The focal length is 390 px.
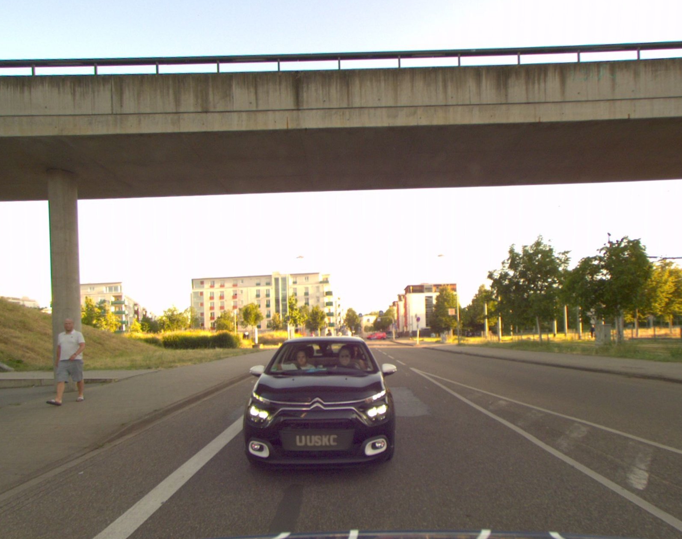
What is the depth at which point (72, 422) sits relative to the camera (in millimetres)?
6738

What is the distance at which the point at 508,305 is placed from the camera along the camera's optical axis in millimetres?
28041

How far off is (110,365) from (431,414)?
15880mm

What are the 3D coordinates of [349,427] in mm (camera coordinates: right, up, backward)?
(94, -1522, -3564)

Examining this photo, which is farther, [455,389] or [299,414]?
[455,389]

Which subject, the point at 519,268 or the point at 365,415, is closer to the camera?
the point at 365,415

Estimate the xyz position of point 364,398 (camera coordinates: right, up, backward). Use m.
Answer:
(0.27, -1.40, -4.08)

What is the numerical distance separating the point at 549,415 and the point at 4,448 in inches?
349

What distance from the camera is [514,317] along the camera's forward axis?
2729 centimetres

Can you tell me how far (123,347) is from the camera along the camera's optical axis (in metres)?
26.6

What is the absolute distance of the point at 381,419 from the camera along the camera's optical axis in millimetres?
3872

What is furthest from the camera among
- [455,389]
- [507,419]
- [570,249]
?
[570,249]

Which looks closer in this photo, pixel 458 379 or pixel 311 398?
pixel 311 398

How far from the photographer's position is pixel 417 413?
23.7 ft

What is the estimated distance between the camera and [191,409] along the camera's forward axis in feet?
26.8

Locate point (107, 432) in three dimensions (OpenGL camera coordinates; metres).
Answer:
(-3.77, -2.63, -6.10)

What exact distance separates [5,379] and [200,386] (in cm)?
747

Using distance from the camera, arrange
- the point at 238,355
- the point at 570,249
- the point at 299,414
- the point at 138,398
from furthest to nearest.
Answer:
the point at 570,249
the point at 238,355
the point at 138,398
the point at 299,414

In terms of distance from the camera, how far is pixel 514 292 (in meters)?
27.7

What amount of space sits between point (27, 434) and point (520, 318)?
2829 centimetres

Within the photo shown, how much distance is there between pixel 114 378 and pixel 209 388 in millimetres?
4571

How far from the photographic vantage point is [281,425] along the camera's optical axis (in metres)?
3.65

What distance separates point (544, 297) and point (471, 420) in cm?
2126
